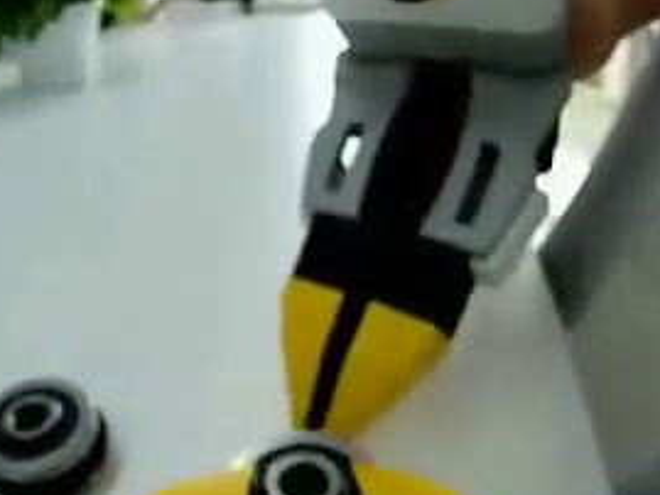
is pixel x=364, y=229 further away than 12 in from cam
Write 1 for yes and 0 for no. 0
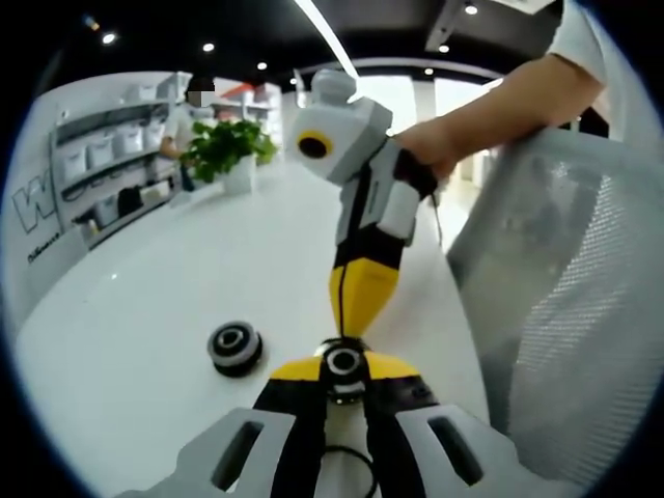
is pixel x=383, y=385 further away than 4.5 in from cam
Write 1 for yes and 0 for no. 0
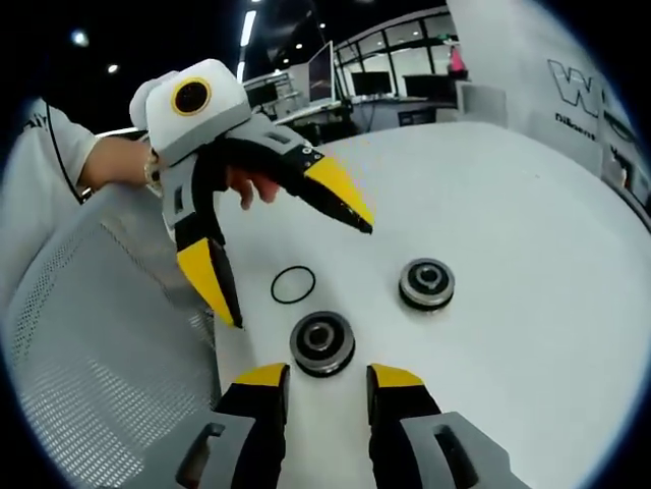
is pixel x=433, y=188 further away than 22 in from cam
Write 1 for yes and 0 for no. 0
